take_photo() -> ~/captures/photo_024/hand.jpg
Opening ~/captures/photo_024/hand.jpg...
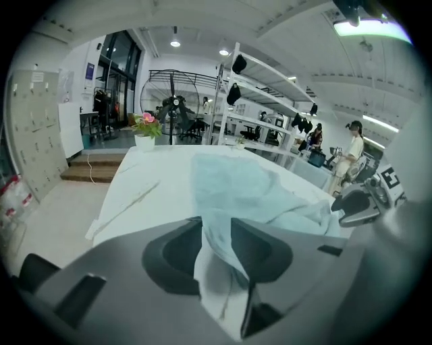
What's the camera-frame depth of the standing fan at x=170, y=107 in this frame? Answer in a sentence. That's 102.0 cm.
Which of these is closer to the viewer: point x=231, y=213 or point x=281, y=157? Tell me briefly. Point x=231, y=213, I think.
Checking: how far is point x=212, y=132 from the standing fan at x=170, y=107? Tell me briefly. Best guess: 90.8 cm.
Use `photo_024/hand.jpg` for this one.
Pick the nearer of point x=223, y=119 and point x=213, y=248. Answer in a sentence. Point x=213, y=248 is in front.
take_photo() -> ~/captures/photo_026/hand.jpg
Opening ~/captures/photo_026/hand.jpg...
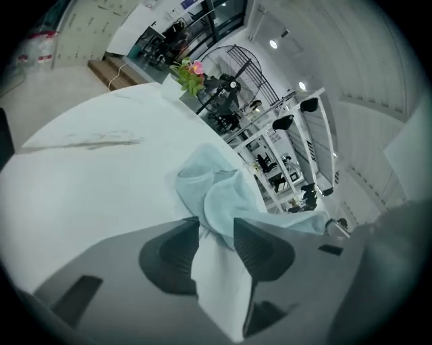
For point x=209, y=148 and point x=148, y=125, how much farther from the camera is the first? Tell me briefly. 16.4 cm more distance.
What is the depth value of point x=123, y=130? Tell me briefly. Somewhere near 12.0 cm.
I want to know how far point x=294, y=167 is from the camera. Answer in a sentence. I'd estimate 152.4 cm.
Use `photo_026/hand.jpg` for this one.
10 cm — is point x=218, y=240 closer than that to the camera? No
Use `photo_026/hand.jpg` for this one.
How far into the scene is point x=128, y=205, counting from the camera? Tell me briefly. Approximately 8.6 cm.
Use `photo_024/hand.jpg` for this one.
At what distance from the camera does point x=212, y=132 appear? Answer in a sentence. Its depth is about 180.4 cm.
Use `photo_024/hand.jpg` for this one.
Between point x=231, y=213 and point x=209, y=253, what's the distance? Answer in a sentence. I get 8.6 cm.
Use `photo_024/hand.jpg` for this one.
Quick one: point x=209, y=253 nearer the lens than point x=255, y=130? Yes
